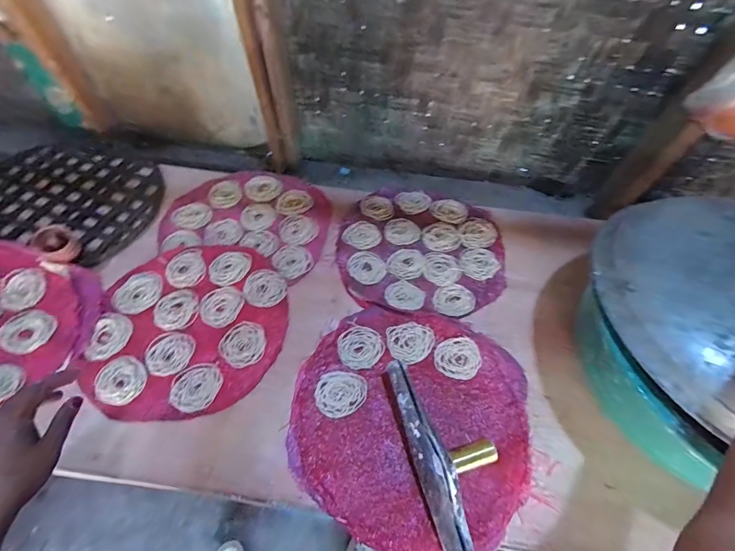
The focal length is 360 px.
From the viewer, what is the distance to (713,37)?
65.3 cm

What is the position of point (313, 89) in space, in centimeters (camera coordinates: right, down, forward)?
(-13.1, -45.7, 88.4)

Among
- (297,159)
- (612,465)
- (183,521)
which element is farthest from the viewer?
(183,521)

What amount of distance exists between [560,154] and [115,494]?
73.47 inches

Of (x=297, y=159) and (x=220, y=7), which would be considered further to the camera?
(x=297, y=159)

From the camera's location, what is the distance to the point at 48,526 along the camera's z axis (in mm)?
1285

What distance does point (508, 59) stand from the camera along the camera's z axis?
75.1 centimetres

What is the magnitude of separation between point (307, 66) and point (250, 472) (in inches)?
32.83

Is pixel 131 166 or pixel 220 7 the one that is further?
pixel 131 166

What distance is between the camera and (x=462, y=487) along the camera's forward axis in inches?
20.94

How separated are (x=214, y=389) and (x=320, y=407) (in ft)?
0.603

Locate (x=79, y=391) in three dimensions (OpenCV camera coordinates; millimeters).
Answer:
(-473, 190, 591)

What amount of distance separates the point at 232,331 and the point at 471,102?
28.69 inches

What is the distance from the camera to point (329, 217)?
2.683 feet

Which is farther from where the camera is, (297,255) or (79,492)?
(79,492)

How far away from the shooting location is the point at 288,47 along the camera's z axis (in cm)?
78.5

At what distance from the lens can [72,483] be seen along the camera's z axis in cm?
135.6

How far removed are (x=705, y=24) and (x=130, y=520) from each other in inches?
82.63

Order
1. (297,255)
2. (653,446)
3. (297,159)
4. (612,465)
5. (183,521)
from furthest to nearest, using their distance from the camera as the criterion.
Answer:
(183,521) → (297,159) → (297,255) → (612,465) → (653,446)

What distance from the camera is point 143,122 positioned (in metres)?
0.926

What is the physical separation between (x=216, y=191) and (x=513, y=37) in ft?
2.350

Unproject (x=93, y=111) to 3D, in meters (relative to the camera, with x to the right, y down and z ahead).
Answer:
(-0.709, -0.425, 0.935)

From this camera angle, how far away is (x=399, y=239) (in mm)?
787
